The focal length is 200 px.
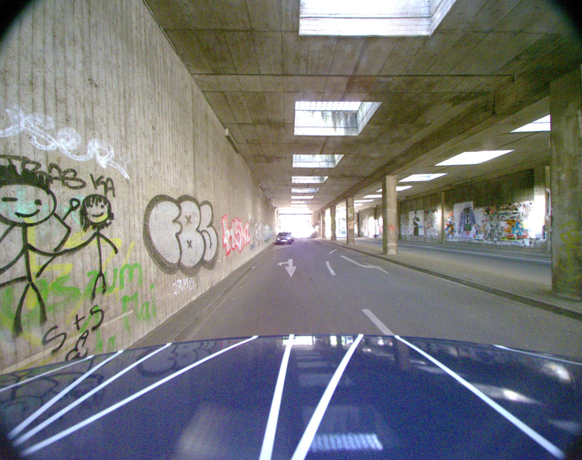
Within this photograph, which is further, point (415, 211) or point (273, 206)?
point (273, 206)

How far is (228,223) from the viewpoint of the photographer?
7.11 meters

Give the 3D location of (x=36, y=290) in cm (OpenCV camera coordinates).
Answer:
(-216, 49, 172)

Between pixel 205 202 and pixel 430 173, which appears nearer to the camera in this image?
pixel 205 202

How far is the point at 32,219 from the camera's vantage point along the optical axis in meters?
1.70

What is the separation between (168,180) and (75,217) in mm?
1766

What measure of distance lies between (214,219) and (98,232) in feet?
11.4

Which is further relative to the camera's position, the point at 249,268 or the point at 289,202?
the point at 289,202

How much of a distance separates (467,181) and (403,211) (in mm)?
9322

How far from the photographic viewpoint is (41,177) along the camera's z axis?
1.78 meters

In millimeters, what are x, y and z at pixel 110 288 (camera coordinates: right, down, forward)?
(-2144, 656, 2408)

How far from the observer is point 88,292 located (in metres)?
2.18

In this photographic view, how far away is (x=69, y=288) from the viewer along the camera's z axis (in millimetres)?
1971

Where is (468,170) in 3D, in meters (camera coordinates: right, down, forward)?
(10.30, -3.62, 11.91)

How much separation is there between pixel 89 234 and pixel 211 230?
3358 millimetres

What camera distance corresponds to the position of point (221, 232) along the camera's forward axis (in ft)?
20.8

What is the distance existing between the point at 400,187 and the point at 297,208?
1703 cm

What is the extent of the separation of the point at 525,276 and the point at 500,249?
880cm

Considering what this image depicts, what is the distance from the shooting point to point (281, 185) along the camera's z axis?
15.0 metres

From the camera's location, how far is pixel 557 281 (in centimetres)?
381

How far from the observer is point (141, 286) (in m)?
2.91

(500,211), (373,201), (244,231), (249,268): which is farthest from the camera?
(373,201)

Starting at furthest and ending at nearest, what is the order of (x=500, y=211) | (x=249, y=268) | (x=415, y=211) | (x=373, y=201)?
(x=373, y=201) > (x=415, y=211) > (x=500, y=211) > (x=249, y=268)
